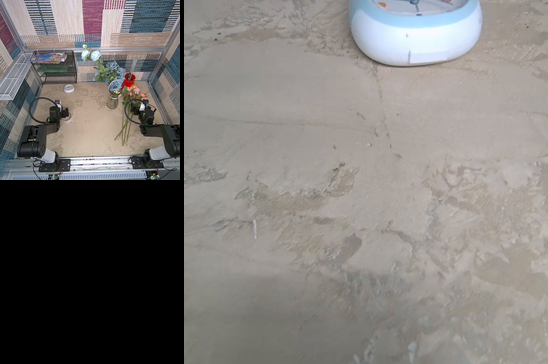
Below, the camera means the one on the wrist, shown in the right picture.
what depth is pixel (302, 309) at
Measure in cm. 16.6 cm
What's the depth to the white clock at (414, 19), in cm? 25.2 cm
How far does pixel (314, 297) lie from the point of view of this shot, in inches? 6.6 in
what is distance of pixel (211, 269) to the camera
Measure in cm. 17.8 cm
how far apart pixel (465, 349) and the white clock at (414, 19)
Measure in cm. 21.1 cm
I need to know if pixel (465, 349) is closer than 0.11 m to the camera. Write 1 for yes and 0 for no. 0
